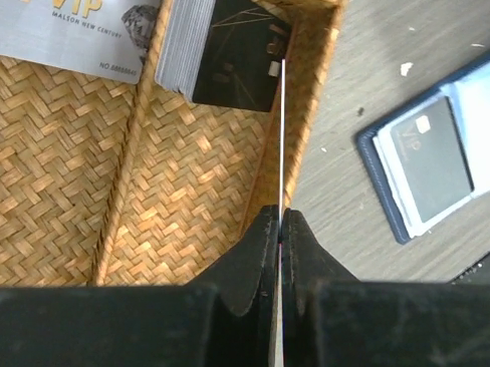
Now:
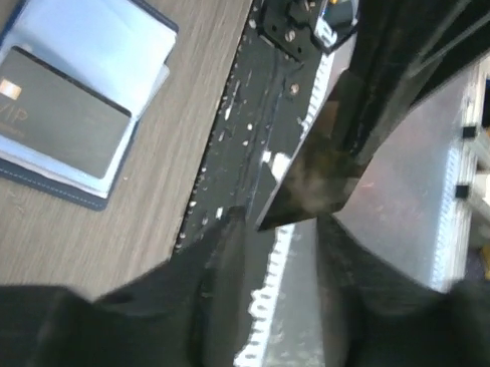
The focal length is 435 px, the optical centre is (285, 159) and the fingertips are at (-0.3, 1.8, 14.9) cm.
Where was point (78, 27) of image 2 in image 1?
out of view
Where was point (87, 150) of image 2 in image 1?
[430, 197]
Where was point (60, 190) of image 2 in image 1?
[392, 210]
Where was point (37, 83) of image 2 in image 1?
[439, 131]
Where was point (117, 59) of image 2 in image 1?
out of view
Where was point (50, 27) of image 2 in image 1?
[473, 97]
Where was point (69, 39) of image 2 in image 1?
[479, 112]
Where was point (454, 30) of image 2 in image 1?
out of view
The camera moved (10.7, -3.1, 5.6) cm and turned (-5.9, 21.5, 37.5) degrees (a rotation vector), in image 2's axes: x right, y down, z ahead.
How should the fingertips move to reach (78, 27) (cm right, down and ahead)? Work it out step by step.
In image 1: out of view, so can't triangulate
Depth by eye ≈ 28.7 cm
Right of the camera = (x − centre x) × depth / focal length = (78 − 285) × 28.7 / 435 = -13.7 cm
Down from the camera = (y − centre y) × depth / focal length = (27 − 159) × 28.7 / 435 = -8.7 cm
From the fingertips = (right, down, depth) − fingertips = (-13.7, -8.7, 28.7) − (-0.3, 1.8, 14.9) = (-13.4, -10.5, 13.8) cm
Would the fingertips close on that exact spot? no
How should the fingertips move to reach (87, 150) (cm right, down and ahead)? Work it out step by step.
In image 1: (430, 197)
Lens distortion: small
With the camera's turn undone = (430, 197) rotated by (5.9, -21.5, -37.5) degrees = (252, 113)
Disparity in x = 252 − 87 = 165 px
Pixels from centre = 252 − 285 = -33 px
Depth = (focal length × move right − pixels from centre × move ahead) / disparity = (435 × 10.7 − (-33) × 5.6) / 165 = (4654.5 − (-184.8)) / 165 = 4839.3 / 165 = 29.3 cm
Right of the camera = (x − centre x) × depth / focal length = (87 − 285) × 29.3 / 435 = -13.3 cm
Down from the camera = (y − centre y) × depth / focal length = (150 − 159) × 29.3 / 435 = -0.6 cm
From the fingertips = (right, down, depth) − fingertips = (-13.3, -0.6, 29.3) − (-0.3, 1.8, 14.9) = (-13.0, -2.4, 14.4) cm
Would the fingertips close on that exact spot? no
